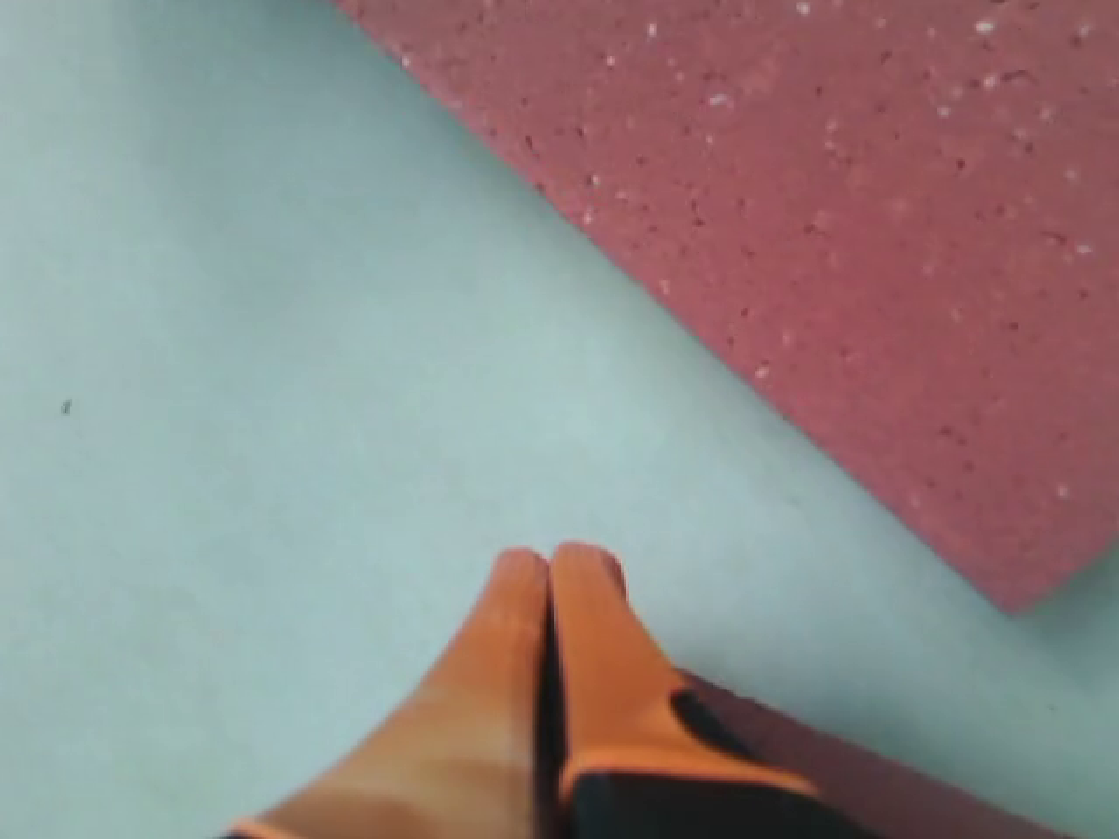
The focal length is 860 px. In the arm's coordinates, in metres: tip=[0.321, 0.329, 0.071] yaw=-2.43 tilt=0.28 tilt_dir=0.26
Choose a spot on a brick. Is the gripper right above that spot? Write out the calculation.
Brick: at (841, 228)
Spot straight below the gripper: (635, 446)
Offset right in the image: about 0.036 m
Offset up in the image: about 0.052 m
Image right, in the arm's axes = (cos(yaw), sin(yaw)) = (cos(-2.43), sin(-2.43)) = (-0.757, -0.653)
Image up, in the arm's axes = (-sin(yaw), cos(yaw)) = (0.653, -0.757)
Move = offset right * image right + offset up * image up = 0.036 * (-0.757, -0.653) + 0.052 * (0.653, -0.757) = (0.007, -0.063) m
Target = tip + move = (0.321, 0.329) + (0.007, -0.063) = (0.328, 0.266) m
Distance to move = sqrt(0.007^2 + (-0.063)^2) = 0.063 m
Lined up (within 0.02 m)? 0.063 >= 0.02, so no
